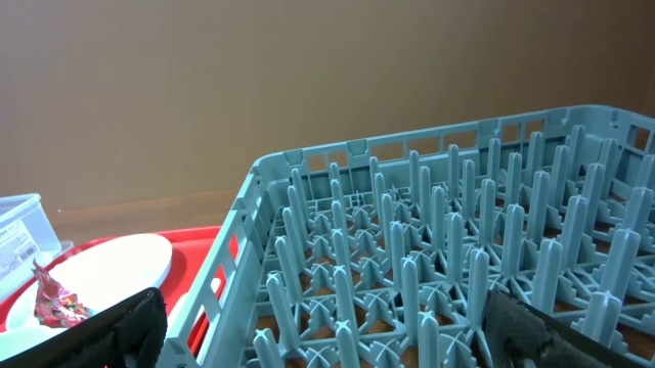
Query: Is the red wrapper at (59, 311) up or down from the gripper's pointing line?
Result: down
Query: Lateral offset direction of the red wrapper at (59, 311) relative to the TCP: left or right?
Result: left
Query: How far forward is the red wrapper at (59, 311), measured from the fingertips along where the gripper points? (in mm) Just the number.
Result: 187
